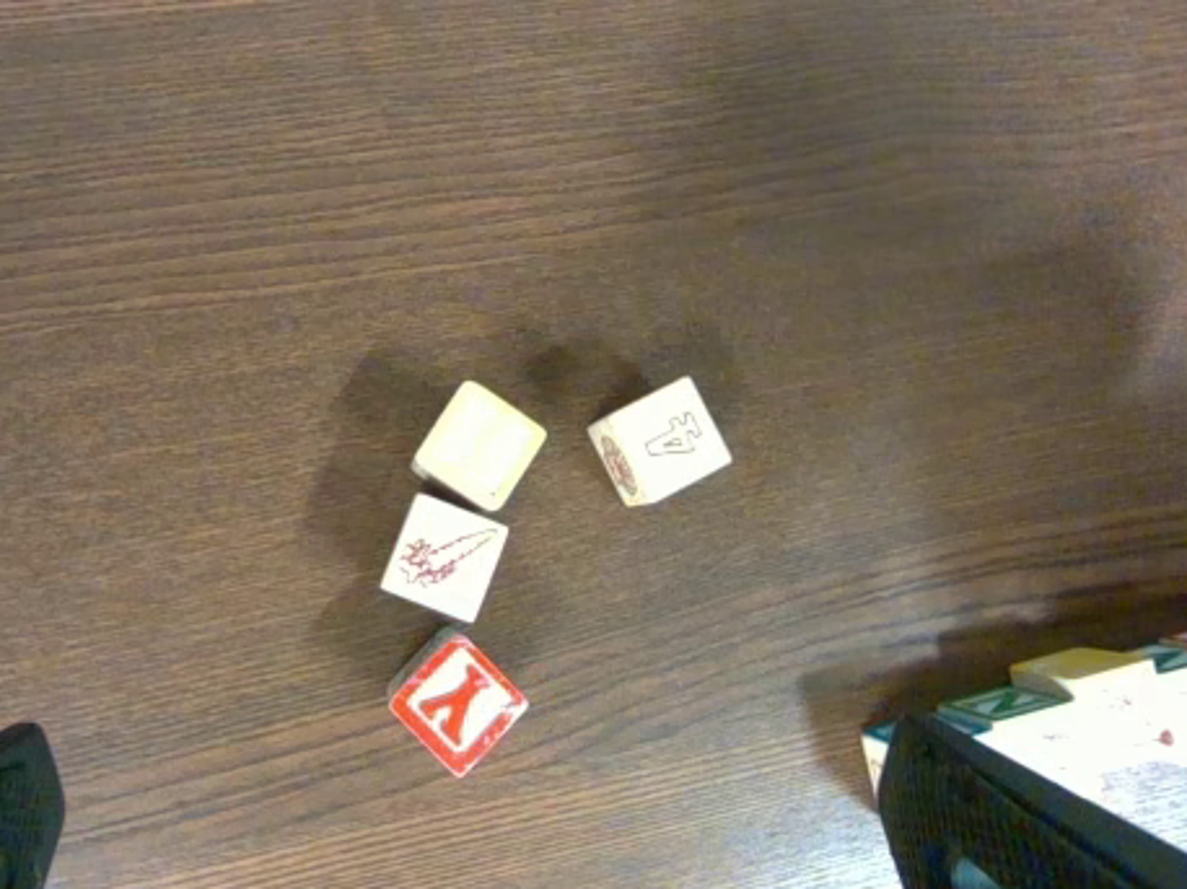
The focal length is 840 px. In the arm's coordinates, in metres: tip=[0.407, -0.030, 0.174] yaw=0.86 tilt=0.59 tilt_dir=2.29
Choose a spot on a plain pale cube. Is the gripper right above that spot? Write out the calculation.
Plain pale cube: at (480, 444)
Where the gripper would land: (425, 645)
Gap right in the image: about 0.015 m
Gap up in the image: about 0.061 m
Image right, in the arm's axes = (cos(yaw), sin(yaw)) = (cos(0.86), sin(0.86)) = (0.652, 0.758)
Image up, in the arm's axes = (-sin(yaw), cos(yaw)) = (-0.758, 0.652)
Move = gap right * image right + gap up * image up = 0.015 * (0.652, 0.758) + 0.061 * (-0.758, 0.652) = (-0.036, 0.051) m
New position = tip + move = (0.407, -0.030) + (-0.036, 0.051) = (0.371, 0.021) m
Length of the move = sqrt((-0.036)^2 + 0.051^2) = 0.062 m
Lined up (within 0.02 m)? 0.062 >= 0.02, so no
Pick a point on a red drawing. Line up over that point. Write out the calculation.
Red drawing: at (441, 555)
Where the gripper would land: (425, 645)
Gap right in the image: about 0.004 m
Gap up in the image: about 0.027 m
Image right, in the arm's axes = (cos(yaw), sin(yaw)) = (cos(0.86), sin(0.86)) = (0.652, 0.758)
Image up, in the arm's axes = (-sin(yaw), cos(yaw)) = (-0.758, 0.652)
Move = gap right * image right + gap up * image up = 0.004 * (0.652, 0.758) + 0.027 * (-0.758, 0.652) = (-0.018, 0.021) m
New position = tip + move = (0.407, -0.030) + (-0.018, 0.021) = (0.389, -0.009) m
Length of the move = sqrt((-0.018)^2 + 0.021^2) = 0.028 m
Lined up to begin with (within 0.02 m)? 0.028 >= 0.02, so no
